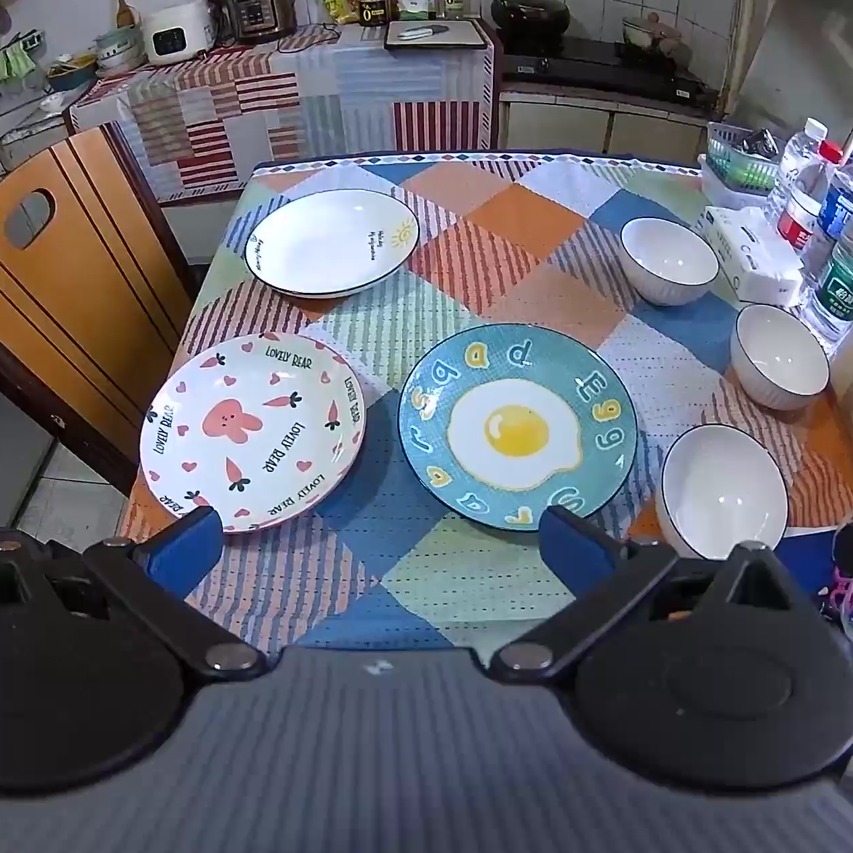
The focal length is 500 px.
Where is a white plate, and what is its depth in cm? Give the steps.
Position in the image: (332, 251)
Opposite edges: (248, 266), (417, 219)
Apparent size = sqrt((417 - 248)^2 + (266 - 219)^2) = 175 px
Actual size ≈ 20.3 cm
Depth = focal length * actual size / apparent size = 500 * 20.3 / 175 = 58.0 cm
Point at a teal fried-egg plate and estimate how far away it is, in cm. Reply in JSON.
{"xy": [518, 427], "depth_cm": 41.2}
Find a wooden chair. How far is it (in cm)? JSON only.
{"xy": [33, 301], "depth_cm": 50.7}
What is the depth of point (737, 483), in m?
0.326
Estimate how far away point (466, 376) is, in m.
0.446
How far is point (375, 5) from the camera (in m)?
1.265
